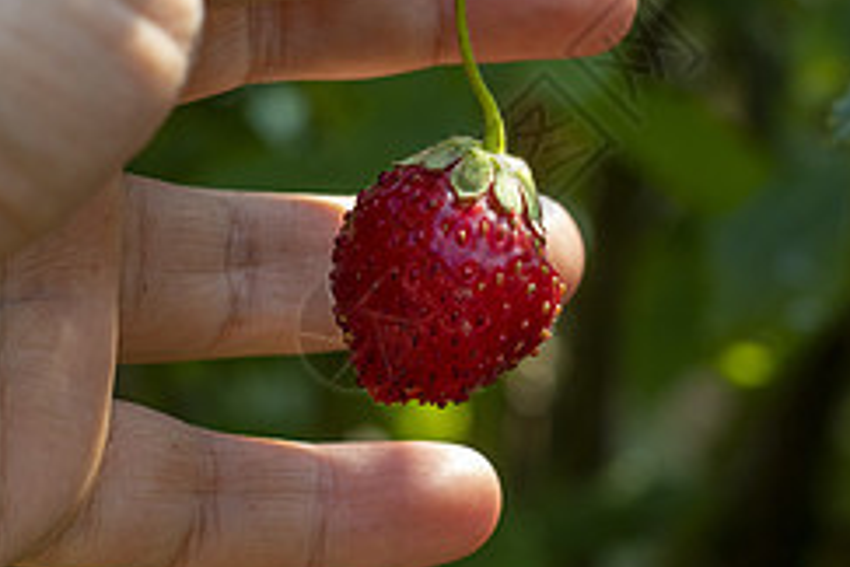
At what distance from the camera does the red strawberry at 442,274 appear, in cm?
32.8 cm, roughly.
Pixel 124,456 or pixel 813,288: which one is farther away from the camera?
Pixel 813,288 is the farther one.
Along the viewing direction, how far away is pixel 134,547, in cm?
That's 35.8 cm.
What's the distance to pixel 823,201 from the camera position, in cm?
The camera is 44.0 cm from pixel 823,201.
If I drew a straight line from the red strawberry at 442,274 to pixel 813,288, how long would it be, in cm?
Best guess: 12.0 cm.
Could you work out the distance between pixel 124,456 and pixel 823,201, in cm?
Roughly 12.9 cm.
